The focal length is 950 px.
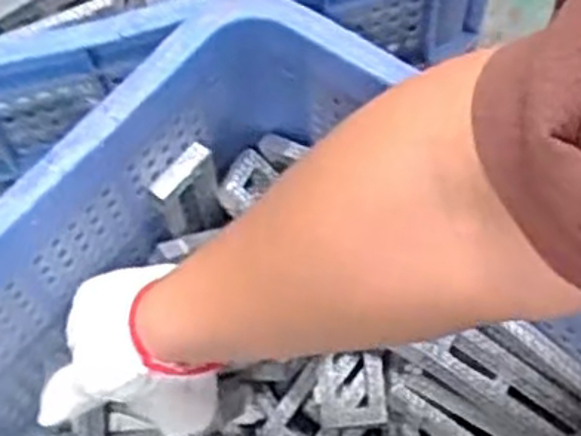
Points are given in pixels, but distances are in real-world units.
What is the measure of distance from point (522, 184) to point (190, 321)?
203 millimetres

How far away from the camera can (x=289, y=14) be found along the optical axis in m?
0.500

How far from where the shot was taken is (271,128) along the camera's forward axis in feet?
1.985

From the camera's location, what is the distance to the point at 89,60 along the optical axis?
0.525 metres

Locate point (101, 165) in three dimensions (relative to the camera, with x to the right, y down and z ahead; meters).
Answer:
(-0.098, -0.027, 0.495)

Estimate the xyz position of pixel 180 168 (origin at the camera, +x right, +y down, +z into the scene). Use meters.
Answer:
(-0.064, -0.029, 0.551)

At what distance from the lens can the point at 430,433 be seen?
0.587 metres

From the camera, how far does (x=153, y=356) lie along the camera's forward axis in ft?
1.547

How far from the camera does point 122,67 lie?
54.3 cm

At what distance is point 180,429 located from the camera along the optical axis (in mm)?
560

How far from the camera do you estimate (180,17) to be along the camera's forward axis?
1.684ft

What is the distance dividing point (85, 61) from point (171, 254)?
0.127 m

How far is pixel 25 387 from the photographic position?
1.904ft

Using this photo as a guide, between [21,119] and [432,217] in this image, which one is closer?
[432,217]

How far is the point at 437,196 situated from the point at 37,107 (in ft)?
1.086

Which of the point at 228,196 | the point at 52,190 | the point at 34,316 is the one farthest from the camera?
the point at 228,196

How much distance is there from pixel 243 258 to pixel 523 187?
141 millimetres

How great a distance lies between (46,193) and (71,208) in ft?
0.095

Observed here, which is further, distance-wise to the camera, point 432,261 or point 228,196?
point 228,196

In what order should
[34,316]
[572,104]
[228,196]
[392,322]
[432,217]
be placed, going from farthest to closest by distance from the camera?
[228,196] > [34,316] > [392,322] > [432,217] > [572,104]

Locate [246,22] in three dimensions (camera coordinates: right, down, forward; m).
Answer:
(-0.023, -0.104, 0.504)

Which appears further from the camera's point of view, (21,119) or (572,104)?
(21,119)
